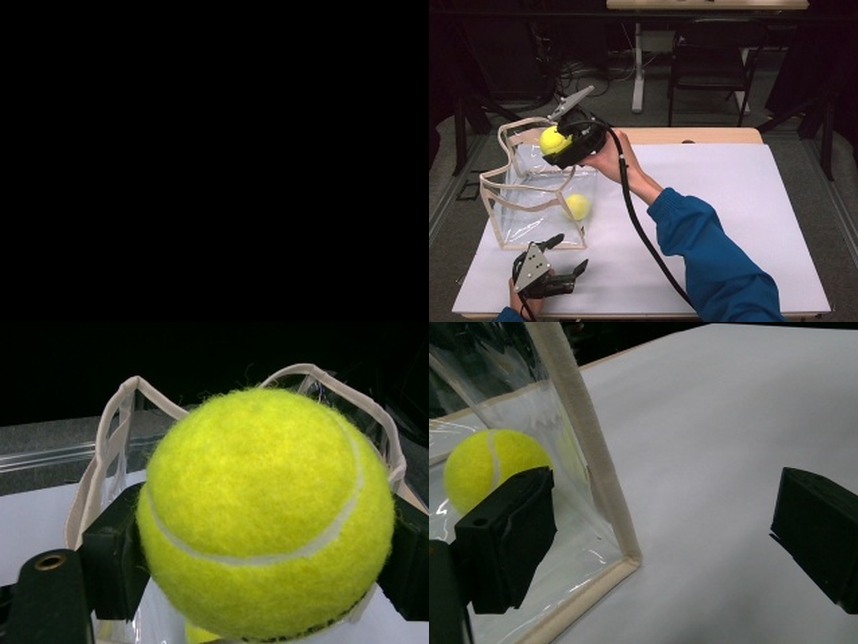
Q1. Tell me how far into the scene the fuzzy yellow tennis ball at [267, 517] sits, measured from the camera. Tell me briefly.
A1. 4.3 cm, roughly.

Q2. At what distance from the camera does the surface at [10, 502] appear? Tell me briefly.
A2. It's roughly 38.9 cm from the lens.

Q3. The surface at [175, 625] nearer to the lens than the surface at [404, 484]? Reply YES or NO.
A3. YES

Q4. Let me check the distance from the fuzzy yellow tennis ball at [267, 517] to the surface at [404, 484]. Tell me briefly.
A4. Just about 51.5 cm.

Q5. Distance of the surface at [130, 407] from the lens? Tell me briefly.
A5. 24.5 cm, roughly.

